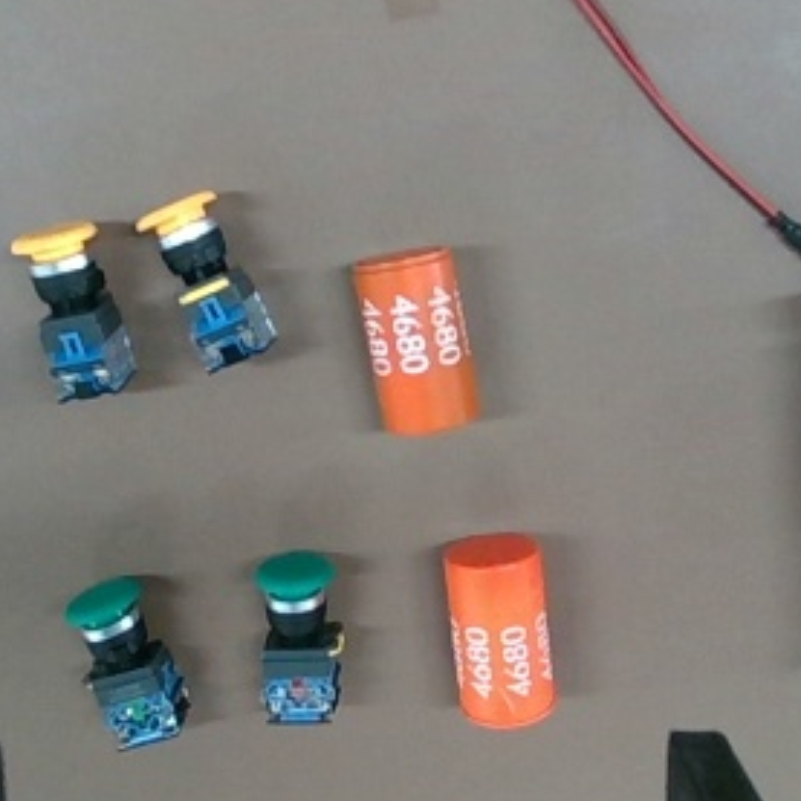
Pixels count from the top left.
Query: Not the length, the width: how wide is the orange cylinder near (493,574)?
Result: 1.8 inches
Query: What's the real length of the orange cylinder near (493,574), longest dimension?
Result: 3.5 inches
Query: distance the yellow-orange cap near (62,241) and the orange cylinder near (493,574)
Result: 9.7 inches
